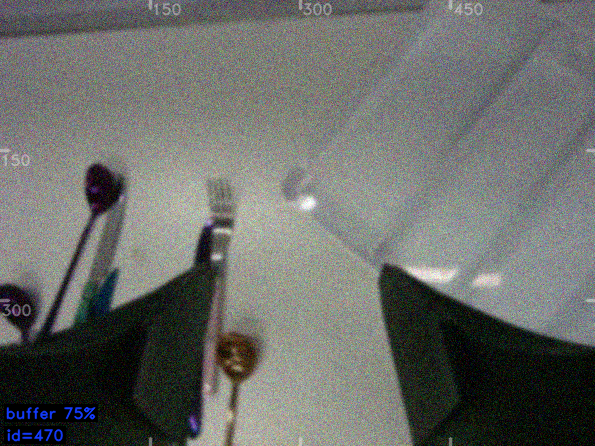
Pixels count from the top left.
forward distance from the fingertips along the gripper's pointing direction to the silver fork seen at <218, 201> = 180 millimeters
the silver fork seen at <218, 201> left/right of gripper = Left
